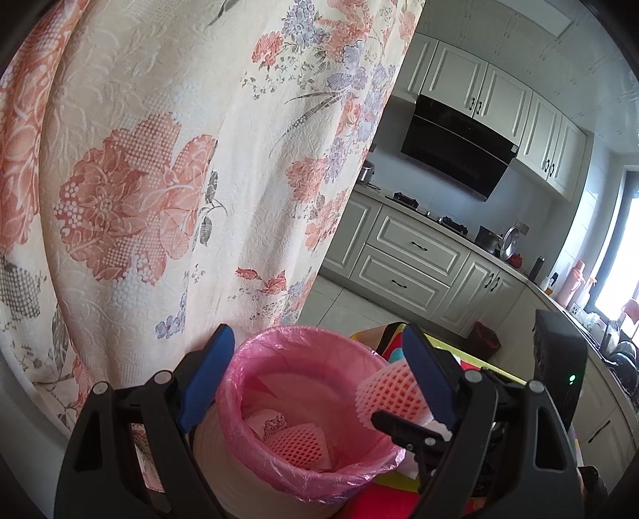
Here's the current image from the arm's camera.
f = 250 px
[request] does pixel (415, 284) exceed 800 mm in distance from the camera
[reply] Yes.
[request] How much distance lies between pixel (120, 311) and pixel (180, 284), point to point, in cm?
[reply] 4.9 cm.
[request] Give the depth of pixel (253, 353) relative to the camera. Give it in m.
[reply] 0.310 m.
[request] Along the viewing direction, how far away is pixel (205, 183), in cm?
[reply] 18.2 cm.
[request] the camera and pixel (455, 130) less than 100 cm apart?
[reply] No.
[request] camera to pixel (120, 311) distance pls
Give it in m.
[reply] 0.111 m.
